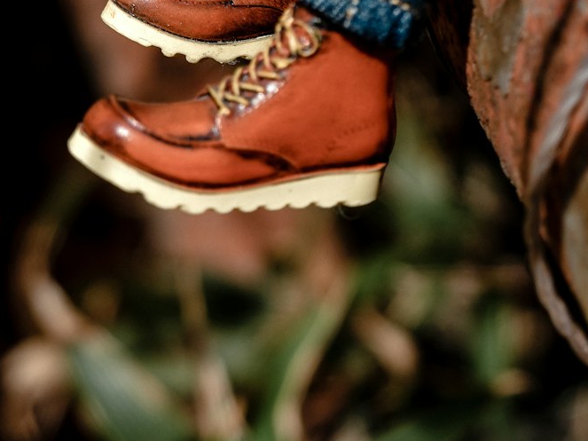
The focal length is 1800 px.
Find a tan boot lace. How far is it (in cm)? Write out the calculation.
Position in the image: (267, 61)
Edges: (216, 107), (309, 24)
Span in pixels = √((309 − 216)² + (107 − 24)²) = 125 px
Real span ≈ 1.2 cm
Distance = focal length × real span ÷ span in pixels = 1800 × 1.2 ÷ 125 = 17.3 cm
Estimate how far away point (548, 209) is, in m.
0.148
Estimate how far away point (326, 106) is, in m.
0.171
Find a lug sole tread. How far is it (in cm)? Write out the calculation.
Position in the image: (231, 198)
Edges: (68, 150), (375, 198)
Span in pixels = √((375 − 68)² + (198 − 150)²) = 311 px
Real span ≈ 3.0 cm
Distance = focal length × real span ÷ span in pixels = 1800 × 3.0 ÷ 311 = 17.4 cm
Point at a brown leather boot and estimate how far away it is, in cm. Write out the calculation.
Position in the image: (257, 131)
Edges: (83, 163), (393, 100)
Span in pixels = √((393 − 83)² + (163 − 100)²) = 316 px
Real span ≈ 3.0 cm
Distance = focal length × real span ÷ span in pixels = 1800 × 3.0 ÷ 316 = 17.1 cm
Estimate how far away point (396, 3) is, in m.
0.165
